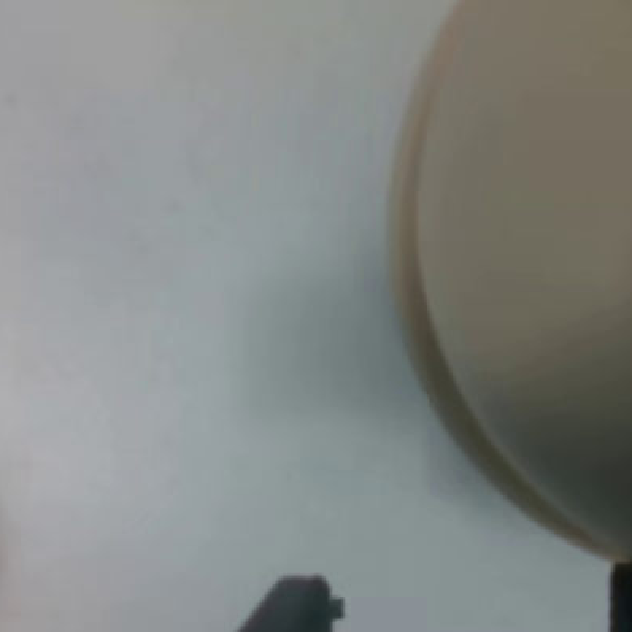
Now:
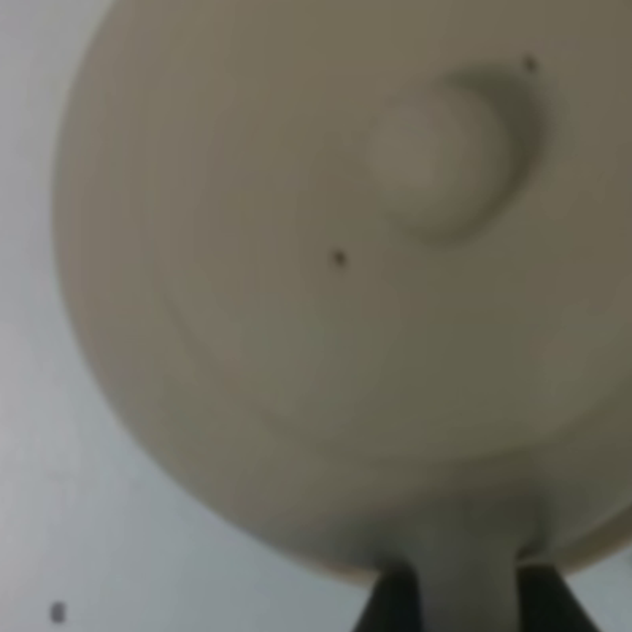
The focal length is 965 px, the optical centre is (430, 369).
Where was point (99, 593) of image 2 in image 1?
[377, 593]
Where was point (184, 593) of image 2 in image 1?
[466, 588]
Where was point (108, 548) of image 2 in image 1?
[384, 547]
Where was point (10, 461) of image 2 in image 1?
[278, 465]
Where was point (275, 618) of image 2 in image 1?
[562, 608]
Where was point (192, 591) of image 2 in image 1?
[474, 585]
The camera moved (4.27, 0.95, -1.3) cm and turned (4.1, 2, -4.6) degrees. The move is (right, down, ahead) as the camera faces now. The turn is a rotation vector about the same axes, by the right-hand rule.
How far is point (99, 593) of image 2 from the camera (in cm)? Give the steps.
Match in image 1: (377, 593)
Lens distortion: small
With the camera's turn undone = (377, 593) rotated by (-4.1, -2, 4.6) degrees = (321, 661)
Shift in x = 321 - 99 = 222 px
Pixels from centre = 321 - 430 = -109 px
Depth = (focal length * move right - pixels from centre * move ahead) / shift = (965 * 4.27 - (-109) * (-1.3)) / 222 = (4120.55 - 141.7) / 222 = 3978.85 / 222 = 17.9 cm
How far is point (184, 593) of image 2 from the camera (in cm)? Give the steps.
Match in image 1: (466, 588)
Lens distortion: small
With the camera's turn undone = (466, 588) rotated by (-4.1, -2, 4.6) degrees = (412, 663)
Shift in x = 412 - 184 = 228 px
Pixels from centre = 412 - 430 = -18 px
Depth = (focal length * move right - pixels from centre * move ahead) / shift = (965 * 4.27 - (-18) * (-1.3)) / 228 = (4120.55 - 23.4) / 228 = 4097.15 / 228 = 18.0 cm
